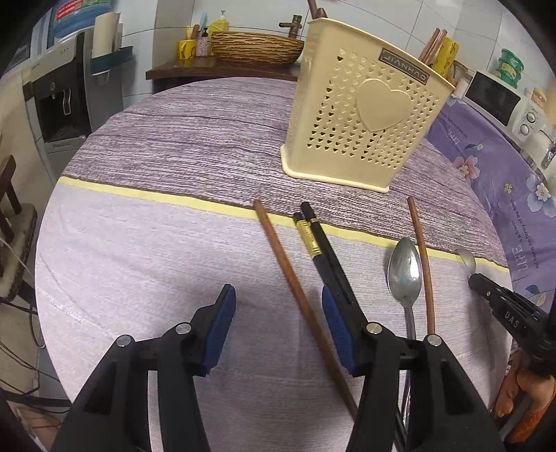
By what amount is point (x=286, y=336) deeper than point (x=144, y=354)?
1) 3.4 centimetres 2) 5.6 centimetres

2)

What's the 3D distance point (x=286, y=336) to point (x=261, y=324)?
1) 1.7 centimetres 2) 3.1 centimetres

1)

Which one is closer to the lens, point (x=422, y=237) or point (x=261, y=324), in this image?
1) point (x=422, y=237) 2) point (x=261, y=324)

2)

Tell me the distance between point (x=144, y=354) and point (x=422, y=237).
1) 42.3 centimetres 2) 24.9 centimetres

2)

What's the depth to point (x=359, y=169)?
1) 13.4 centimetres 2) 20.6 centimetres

2)

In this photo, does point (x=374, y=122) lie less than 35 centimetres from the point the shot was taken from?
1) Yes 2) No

1)

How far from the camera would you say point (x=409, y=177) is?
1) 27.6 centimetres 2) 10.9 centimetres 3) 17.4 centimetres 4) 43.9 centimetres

1)

